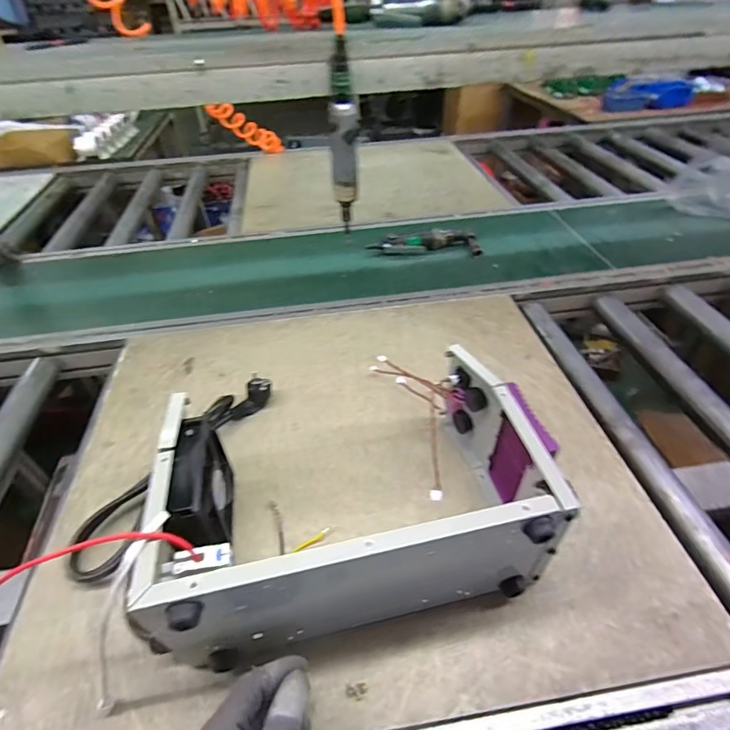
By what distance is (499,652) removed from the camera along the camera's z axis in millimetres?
409

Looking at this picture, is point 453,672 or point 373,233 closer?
point 453,672

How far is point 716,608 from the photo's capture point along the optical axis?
1.413 feet

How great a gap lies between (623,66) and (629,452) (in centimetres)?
59.2

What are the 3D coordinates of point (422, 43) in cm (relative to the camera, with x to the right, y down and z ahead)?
(7.8, -43.5, 59.3)

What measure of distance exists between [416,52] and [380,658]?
2.378 feet

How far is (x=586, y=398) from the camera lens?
67.7 cm

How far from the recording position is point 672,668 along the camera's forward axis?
39.7 centimetres

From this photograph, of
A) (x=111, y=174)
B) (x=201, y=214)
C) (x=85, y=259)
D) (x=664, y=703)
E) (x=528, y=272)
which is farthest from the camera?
(x=201, y=214)

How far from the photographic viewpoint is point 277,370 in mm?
699

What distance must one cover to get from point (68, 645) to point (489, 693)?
40.3 cm

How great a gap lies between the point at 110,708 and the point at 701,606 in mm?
561

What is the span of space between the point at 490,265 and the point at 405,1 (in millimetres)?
482

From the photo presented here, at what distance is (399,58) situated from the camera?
1.945ft

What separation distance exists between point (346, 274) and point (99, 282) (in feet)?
1.96

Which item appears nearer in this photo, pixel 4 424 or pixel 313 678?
pixel 313 678

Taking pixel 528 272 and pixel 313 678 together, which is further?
pixel 528 272

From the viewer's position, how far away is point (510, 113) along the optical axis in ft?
7.91

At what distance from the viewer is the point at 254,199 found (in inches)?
48.86

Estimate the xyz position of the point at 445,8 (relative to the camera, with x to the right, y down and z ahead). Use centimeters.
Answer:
(12.4, -54.8, 67.3)

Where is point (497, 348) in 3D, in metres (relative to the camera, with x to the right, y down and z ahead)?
(0.219, -0.027, 0.725)

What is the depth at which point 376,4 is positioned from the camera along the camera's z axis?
686mm

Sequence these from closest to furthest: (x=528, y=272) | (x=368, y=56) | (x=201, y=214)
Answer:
(x=368, y=56), (x=528, y=272), (x=201, y=214)
